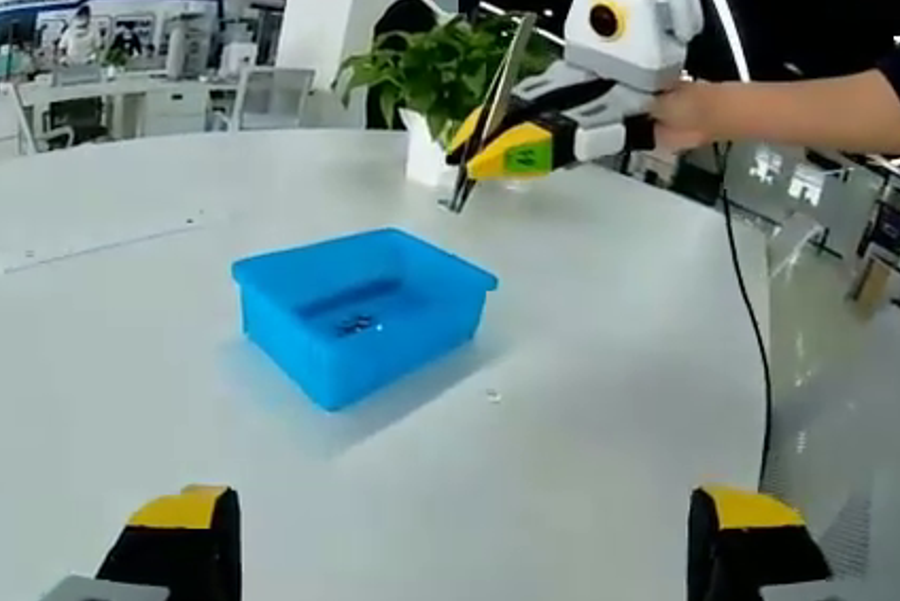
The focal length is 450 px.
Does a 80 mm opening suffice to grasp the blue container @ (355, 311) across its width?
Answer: No.
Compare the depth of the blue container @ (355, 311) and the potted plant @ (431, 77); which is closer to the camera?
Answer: blue container
